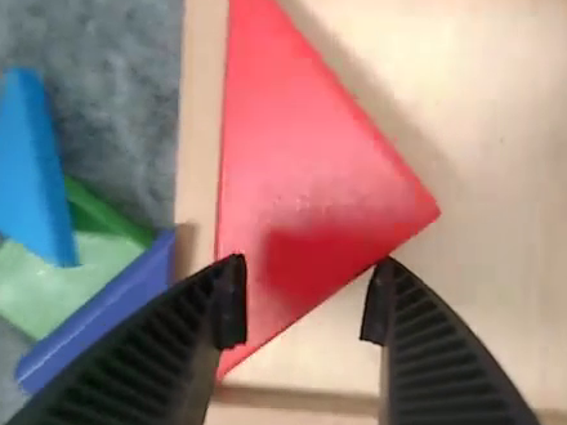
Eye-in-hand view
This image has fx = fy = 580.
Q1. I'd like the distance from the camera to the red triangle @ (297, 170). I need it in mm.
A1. About 148 millimeters.

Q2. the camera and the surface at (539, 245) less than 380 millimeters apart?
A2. Yep.

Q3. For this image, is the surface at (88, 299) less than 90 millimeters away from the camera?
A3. Nope.

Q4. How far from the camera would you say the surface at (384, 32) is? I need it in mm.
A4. About 150 millimeters.

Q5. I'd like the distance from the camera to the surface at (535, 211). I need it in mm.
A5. About 157 millimeters.

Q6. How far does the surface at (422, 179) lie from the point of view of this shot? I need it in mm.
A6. About 156 millimeters.

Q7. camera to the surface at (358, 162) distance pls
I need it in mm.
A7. About 145 millimeters.

